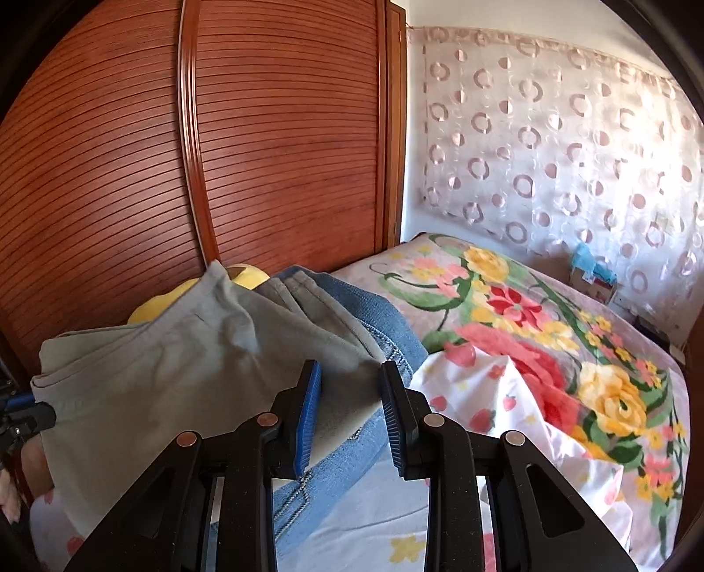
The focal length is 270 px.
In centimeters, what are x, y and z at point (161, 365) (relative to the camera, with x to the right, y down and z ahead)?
(-11.2, 3.1, 15.1)

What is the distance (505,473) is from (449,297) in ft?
2.452

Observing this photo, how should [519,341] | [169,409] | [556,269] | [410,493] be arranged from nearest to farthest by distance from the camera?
[169,409] → [410,493] → [519,341] → [556,269]

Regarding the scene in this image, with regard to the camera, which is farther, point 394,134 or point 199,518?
point 394,134

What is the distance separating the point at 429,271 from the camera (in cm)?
86.2

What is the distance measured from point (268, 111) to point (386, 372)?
74.7 cm

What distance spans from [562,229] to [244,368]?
1.782 metres

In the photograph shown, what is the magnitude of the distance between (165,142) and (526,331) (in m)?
0.982

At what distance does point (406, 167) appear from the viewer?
6.153 ft

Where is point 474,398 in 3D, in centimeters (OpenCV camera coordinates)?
(23.8, 15.0, 46.5)

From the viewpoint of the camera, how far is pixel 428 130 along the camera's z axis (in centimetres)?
158.4

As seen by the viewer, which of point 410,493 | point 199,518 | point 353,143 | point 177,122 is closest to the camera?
point 199,518

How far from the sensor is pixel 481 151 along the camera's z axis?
139.5 cm

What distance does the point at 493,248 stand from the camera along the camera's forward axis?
1.636 metres

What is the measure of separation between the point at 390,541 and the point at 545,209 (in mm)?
1766

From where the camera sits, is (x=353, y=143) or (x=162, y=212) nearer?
(x=162, y=212)

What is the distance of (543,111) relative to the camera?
38.55 inches

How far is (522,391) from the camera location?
44.8 centimetres

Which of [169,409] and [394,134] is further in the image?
[394,134]

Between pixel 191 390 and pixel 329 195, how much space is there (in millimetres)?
836

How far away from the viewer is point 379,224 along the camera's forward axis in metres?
1.109

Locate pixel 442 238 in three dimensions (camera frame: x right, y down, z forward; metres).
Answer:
(0.407, -0.311, 1.086)

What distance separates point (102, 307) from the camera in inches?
18.84
